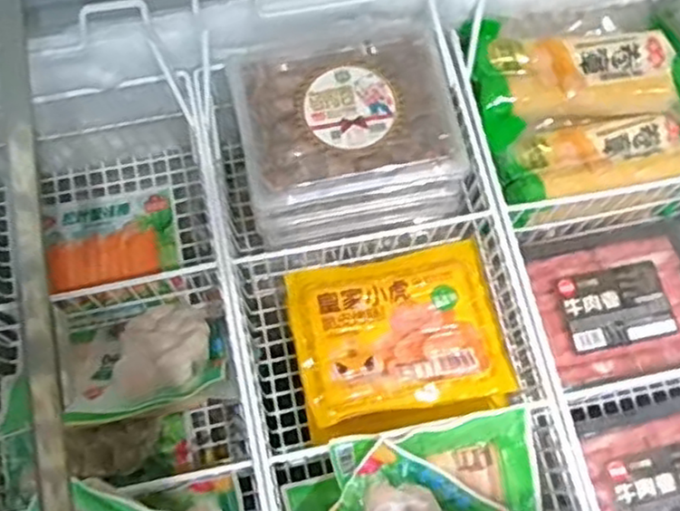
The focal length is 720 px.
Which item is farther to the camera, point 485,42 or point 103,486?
point 485,42

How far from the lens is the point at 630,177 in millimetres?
772

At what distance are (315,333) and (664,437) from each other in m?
0.39

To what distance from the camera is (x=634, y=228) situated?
856 mm

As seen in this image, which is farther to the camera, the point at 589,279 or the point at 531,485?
the point at 589,279

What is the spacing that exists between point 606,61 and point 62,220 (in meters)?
0.64

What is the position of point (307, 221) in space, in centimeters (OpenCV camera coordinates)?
(-3.4, -3.5, 74.6)

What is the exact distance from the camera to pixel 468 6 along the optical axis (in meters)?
0.74

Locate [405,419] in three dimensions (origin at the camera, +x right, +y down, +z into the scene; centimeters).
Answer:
(6.5, 16.4, 71.8)

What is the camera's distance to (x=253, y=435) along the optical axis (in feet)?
2.16

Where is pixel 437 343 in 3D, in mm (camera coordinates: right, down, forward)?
(102, 92, 752)

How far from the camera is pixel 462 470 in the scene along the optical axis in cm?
66.5

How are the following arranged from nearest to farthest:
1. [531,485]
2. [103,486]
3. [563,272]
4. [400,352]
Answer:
[103,486] → [531,485] → [400,352] → [563,272]

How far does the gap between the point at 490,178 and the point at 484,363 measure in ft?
0.63

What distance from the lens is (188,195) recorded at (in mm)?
896

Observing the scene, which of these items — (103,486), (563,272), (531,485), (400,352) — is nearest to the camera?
(103,486)

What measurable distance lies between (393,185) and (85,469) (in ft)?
1.34

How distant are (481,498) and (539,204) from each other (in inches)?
11.51

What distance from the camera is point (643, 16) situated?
0.80 metres

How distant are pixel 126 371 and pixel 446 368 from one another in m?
0.32

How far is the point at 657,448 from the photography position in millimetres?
764

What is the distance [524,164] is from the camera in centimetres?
77.5

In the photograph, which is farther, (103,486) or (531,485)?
(531,485)
